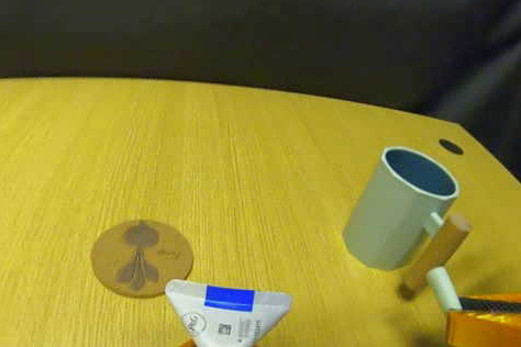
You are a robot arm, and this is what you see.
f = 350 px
Sorting the cup and the white toothpaste tube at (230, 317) by pixel row counted from the top, smallest first, which ends up first in the list: the cup or the white toothpaste tube?
A) the white toothpaste tube
B) the cup
B
Splitting the picture with one vertical line so the white toothpaste tube and the cup land on different sides, which side gets the cup: right or left?
A) left
B) right
B
Tapping the cup on its right edge sends it which way, toward the centre or away from the centre of the image?
A) away from the centre
B) toward the centre
B
Plotting raw top-origin pixel (x, y) centers on a standard y-up chart, which point sits nearer the chart's top, the white toothpaste tube or the cup?
A) the white toothpaste tube
B) the cup
A
Moving at the same steady speed straight from the camera, which could the gripper reach last, the cup or the white toothpaste tube?
A) the cup
B) the white toothpaste tube
A
If a point cloud filter discards everything beyond a cutoff distance, which of the cup or the white toothpaste tube could survive while the other is cut?
A) the white toothpaste tube
B) the cup
A
